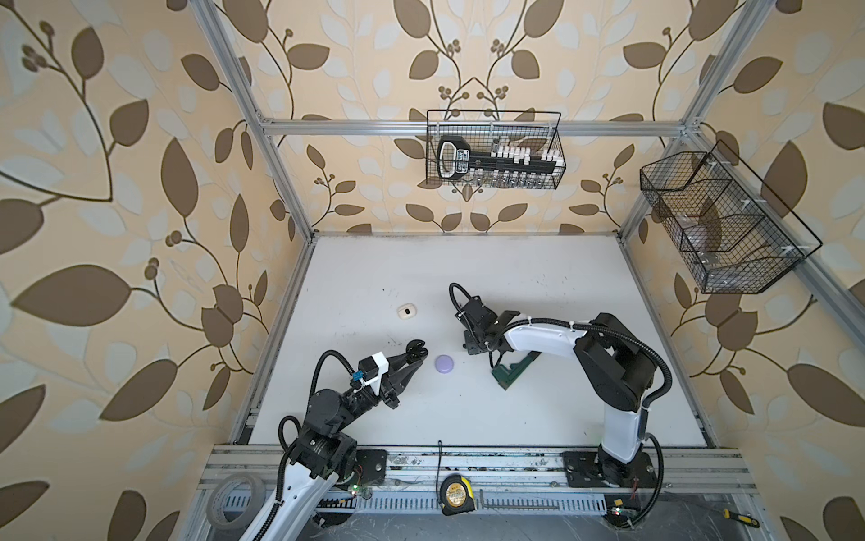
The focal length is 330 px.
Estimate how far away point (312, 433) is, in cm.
55.6
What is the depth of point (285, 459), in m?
0.597
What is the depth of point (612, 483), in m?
0.698
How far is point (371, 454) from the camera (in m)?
0.765
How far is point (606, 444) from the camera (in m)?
0.640
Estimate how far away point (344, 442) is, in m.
0.613
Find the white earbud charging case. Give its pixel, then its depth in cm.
(405, 312), 99.1 cm
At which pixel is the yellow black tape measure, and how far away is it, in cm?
(456, 495), 69.0 cm
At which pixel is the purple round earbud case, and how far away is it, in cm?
(444, 364), 90.1 cm
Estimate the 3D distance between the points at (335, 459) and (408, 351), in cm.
22.8
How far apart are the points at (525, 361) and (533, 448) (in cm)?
21.1
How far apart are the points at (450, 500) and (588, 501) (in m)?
0.299
